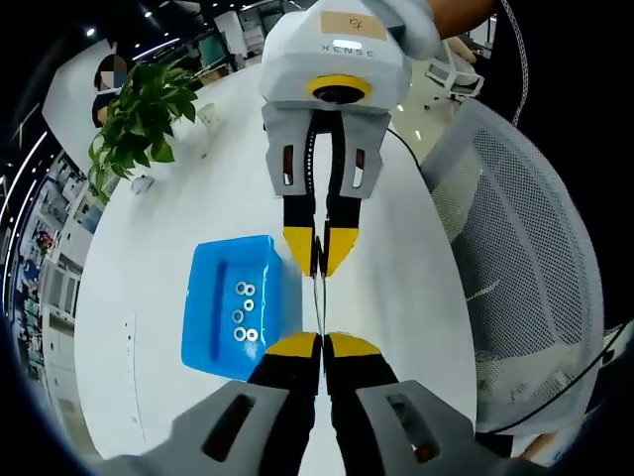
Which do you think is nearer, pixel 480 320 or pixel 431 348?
pixel 431 348

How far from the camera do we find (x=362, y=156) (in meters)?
0.133

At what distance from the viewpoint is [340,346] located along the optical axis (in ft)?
0.299

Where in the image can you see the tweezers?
[323, 297]

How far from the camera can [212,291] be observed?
26.7 cm

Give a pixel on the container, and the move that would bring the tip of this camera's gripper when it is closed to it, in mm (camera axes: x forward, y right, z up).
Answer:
(223, 342), offset (120, -135, -82)

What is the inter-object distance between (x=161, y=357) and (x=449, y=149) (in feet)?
1.899

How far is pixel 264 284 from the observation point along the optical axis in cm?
21.5

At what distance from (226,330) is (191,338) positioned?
0.052 m

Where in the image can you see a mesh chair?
[515, 258]

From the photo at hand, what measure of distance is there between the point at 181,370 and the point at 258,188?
1.119ft

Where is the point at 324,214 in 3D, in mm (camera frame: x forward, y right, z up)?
(309, 5, 35)

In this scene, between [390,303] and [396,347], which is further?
[390,303]

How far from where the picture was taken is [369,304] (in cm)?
23.5

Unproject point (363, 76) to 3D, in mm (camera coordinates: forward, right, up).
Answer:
(62, 16, 63)

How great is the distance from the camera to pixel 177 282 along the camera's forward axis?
0.299m

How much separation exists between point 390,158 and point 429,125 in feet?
5.412

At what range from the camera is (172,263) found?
0.320m

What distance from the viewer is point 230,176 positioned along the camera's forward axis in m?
0.400

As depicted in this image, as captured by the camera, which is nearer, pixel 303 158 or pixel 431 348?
pixel 303 158
